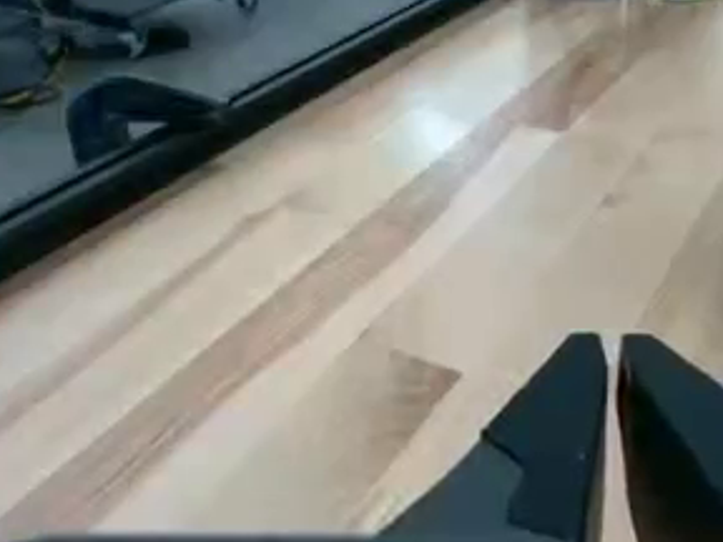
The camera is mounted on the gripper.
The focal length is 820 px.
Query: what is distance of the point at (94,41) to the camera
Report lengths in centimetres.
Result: ~267.5 cm
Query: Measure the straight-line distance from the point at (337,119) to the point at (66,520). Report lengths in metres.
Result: ~0.237 m
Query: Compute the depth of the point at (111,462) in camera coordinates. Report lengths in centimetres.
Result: ~27.1 cm
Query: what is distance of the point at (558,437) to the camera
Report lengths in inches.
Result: ~2.8 in
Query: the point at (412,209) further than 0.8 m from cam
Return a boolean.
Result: false
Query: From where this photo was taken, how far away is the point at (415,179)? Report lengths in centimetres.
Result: ~37.4 cm
